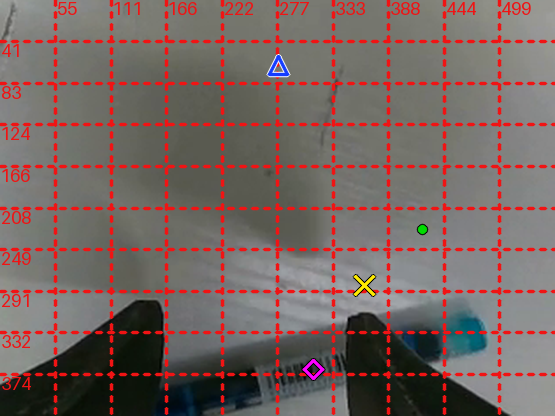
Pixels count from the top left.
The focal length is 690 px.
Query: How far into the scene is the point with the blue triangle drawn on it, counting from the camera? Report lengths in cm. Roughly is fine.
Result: approx. 14 cm
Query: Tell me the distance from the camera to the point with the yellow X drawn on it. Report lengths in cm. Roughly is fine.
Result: approx. 17 cm
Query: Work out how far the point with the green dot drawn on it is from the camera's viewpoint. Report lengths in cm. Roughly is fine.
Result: approx. 17 cm
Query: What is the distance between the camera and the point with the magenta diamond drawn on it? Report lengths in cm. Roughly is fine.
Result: approx. 18 cm
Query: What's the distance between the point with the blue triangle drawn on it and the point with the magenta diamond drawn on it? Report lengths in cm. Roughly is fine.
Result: approx. 8 cm
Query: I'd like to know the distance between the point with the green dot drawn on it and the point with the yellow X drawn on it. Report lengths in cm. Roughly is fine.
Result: approx. 2 cm
